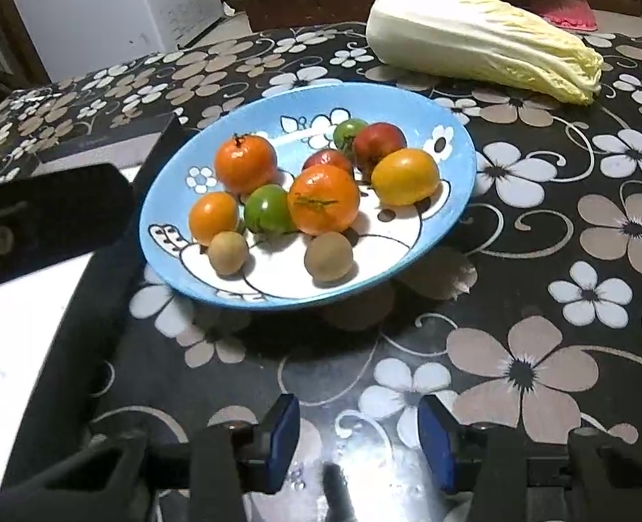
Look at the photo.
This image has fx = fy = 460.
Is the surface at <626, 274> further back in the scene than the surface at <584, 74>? No.
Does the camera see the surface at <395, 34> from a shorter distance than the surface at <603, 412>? No.
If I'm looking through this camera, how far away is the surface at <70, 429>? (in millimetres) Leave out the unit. 214
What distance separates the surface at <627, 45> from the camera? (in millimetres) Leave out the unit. 393
